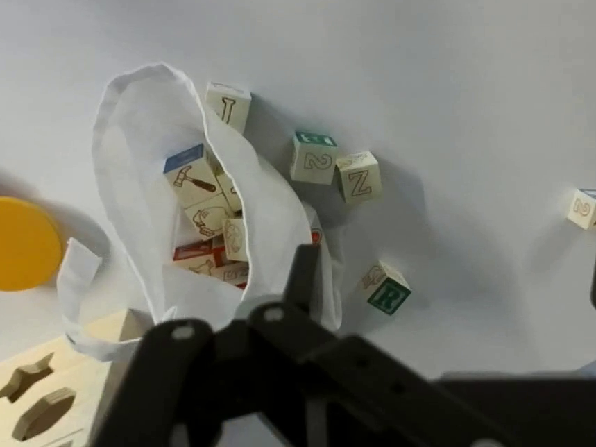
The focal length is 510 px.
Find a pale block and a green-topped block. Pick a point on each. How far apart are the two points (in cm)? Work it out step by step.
Pale block: at (359, 177), depth ~ 38.6 cm
Green-topped block: at (313, 157), depth ~ 37.3 cm
Gap across the image ~ 3.6 cm
Depth gap = 38.6 - 37.3 = 1.3 cm
Distance = sqrt(gap across the image**2 + depth gap**2) = sqrt(3.6**2 + 1.3**2) = 3.8 cm
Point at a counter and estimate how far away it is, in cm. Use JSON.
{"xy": [472, 87], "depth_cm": 41.1}
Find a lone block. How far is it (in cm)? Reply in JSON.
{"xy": [593, 209], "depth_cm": 44.9}
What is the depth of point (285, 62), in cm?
37.1
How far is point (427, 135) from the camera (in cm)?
41.8
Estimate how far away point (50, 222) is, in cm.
36.1
